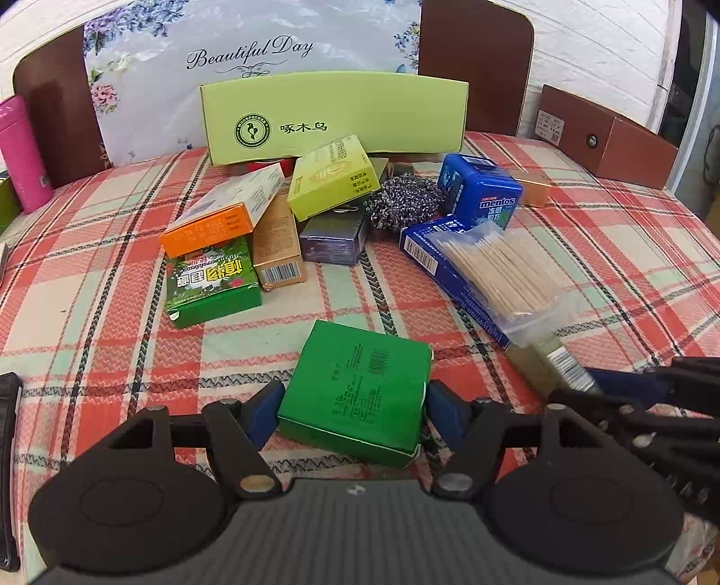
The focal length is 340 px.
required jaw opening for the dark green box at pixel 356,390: 56mm
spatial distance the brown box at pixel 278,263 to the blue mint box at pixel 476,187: 158mm
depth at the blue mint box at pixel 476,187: 236mm
